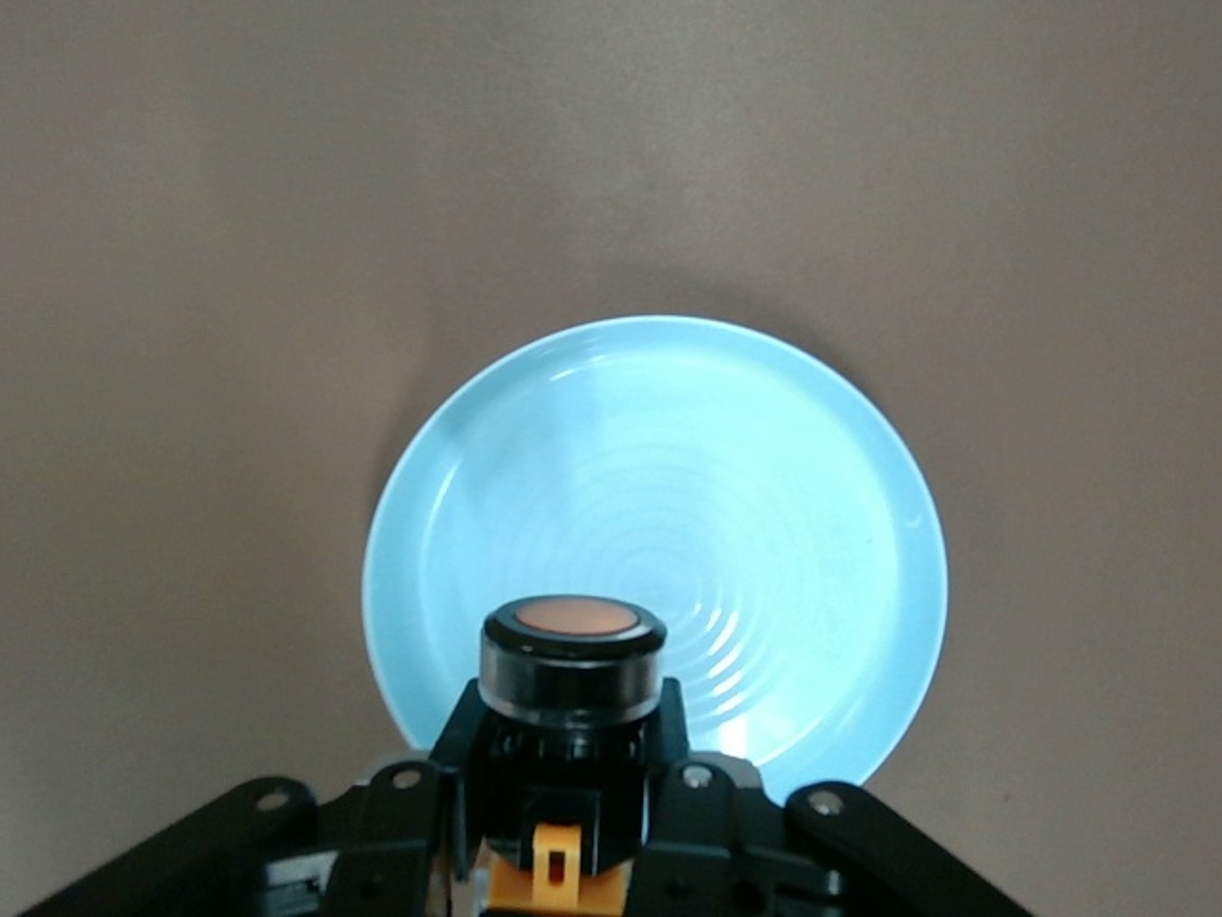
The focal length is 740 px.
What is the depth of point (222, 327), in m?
0.236
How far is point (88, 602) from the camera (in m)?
0.254
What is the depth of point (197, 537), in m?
0.250
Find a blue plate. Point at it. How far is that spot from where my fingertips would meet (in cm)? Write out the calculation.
Where the fingertips would meet: pixel (570, 746), depth ~ 16.4 cm
Blue plate: pixel (684, 469), depth ~ 23.9 cm
Ahead = object depth - fingertip depth = 23.9 - 16.4 = 7.5 cm
Right of the fingertips ~ 3.2 cm
Down from the fingertips ~ -6.1 cm
Distance = sqrt(ahead**2 + right**2 + down**2) = sqrt(7.5**2 + 3.2**2 + (-6.1)**2) = 10.2 cm
